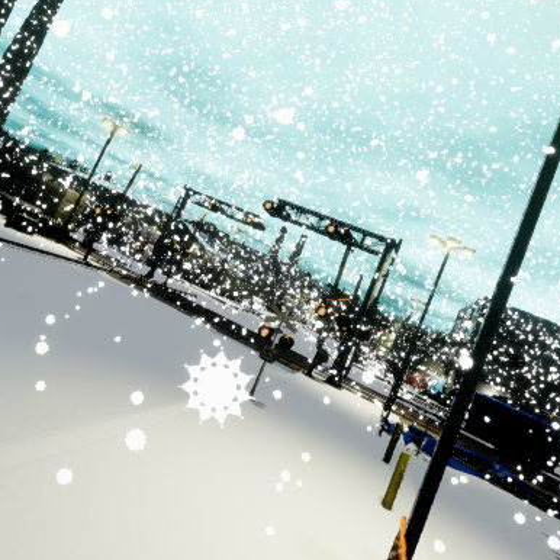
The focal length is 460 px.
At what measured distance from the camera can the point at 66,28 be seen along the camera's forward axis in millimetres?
4665

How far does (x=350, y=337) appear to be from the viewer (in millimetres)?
27007

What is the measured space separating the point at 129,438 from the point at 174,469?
3.62 m

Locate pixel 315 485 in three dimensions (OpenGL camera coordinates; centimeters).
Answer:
(61, -390, -980)

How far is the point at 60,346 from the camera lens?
36.7 feet

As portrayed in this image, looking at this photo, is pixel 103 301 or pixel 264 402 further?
pixel 103 301

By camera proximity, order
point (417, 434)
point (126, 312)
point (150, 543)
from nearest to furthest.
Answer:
point (150, 543) < point (126, 312) < point (417, 434)

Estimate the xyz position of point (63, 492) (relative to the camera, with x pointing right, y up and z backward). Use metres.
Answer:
(-2.46, -2.34, -5.34)

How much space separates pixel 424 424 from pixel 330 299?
9546mm

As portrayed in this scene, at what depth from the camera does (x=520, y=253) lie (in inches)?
274

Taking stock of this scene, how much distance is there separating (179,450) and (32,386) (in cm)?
287

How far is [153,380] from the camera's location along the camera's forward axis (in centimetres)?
1221

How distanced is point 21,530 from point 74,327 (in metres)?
9.88

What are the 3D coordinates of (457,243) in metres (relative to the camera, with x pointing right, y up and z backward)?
(9.29, 2.17, -25.83)

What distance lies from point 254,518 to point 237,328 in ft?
90.5

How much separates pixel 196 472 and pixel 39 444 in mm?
2562

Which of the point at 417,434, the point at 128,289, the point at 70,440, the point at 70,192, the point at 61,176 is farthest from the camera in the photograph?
the point at 61,176

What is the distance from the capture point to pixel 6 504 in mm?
4668

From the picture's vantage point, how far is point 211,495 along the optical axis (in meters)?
7.12

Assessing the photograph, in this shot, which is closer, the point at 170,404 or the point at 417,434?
the point at 170,404

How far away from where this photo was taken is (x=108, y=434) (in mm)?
7208

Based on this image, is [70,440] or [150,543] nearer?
[150,543]

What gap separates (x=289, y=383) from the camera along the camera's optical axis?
67.4ft
